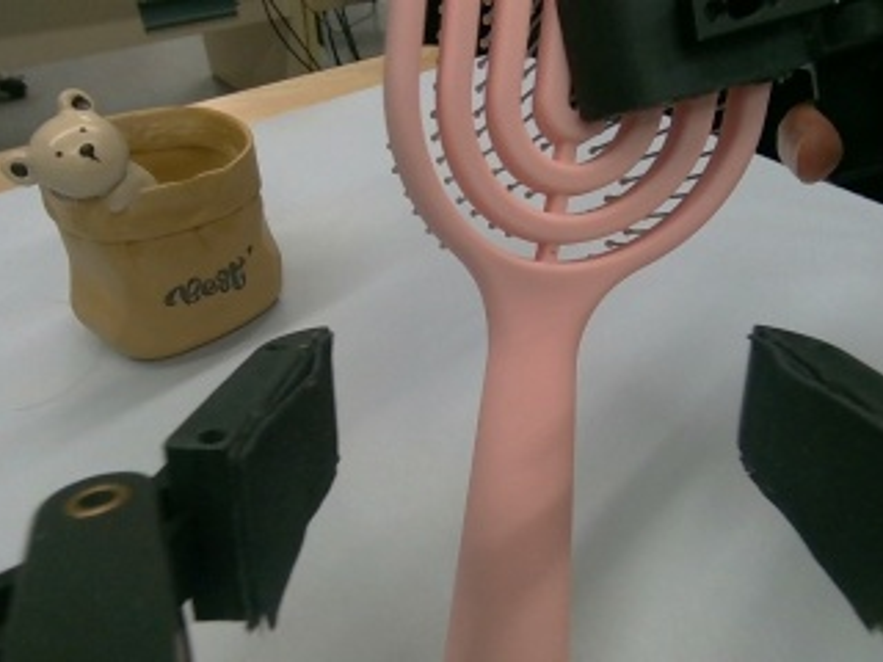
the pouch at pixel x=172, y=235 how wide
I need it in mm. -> About 77 mm.
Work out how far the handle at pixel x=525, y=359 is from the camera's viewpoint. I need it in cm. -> About 12.4 cm.
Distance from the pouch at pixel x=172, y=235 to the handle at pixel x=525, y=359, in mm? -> About 159 mm.
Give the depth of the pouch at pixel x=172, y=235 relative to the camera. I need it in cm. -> About 21.8 cm.
